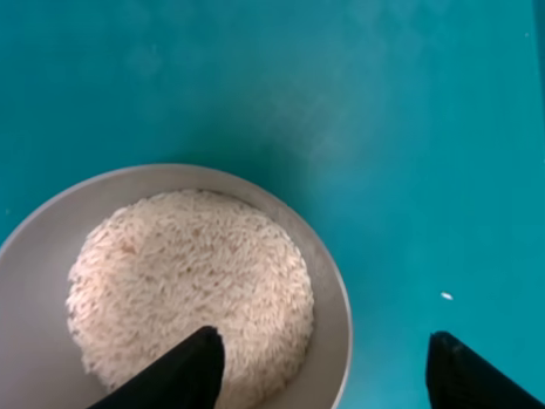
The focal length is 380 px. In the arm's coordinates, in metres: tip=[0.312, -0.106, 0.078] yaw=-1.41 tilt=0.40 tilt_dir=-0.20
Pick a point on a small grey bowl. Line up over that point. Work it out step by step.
Small grey bowl: at (34, 387)
Going straight down, the gripper lands at: (302, 285)
Offset right in the image ≈ -0.087 m
Offset up in the image ≈ -0.025 m
Image right, in the arm's axes = (cos(yaw), sin(yaw)) = (cos(-1.41), sin(-1.41)) = (0.160, -0.987)
Image up, in the arm's axes = (-sin(yaw), cos(yaw)) = (0.987, 0.160)
Move = offset right * image right + offset up * image up = -0.087 * (0.160, -0.987) + (-0.025) * (0.987, 0.160) = (-0.039, 0.082) m
New position = tip + move = (0.312, -0.106) + (-0.039, 0.082) = (0.273, -0.024) m
Distance to move = sqrt((-0.039)^2 + 0.082^2) = 0.091 m
Lined up to begin with (within 0.02 m)? 0.091 >= 0.02, so no
